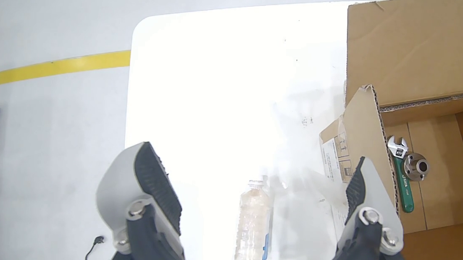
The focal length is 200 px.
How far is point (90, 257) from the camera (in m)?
1.039
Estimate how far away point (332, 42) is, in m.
0.451
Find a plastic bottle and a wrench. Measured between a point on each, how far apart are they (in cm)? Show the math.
Plastic bottle: at (255, 203), depth ≈ 39.9 cm
Wrench: at (397, 151), depth ≈ 40.6 cm
Gap across the image ≈ 31.1 cm
Depth gap = 40.6 - 39.9 = 0.7 cm
Distance = √(gap across the image² + depth gap²) = √(31.1² + 0.7²) = 31.1 cm
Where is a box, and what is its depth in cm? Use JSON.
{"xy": [448, 66], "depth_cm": 23.7}
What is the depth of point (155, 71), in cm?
46.9
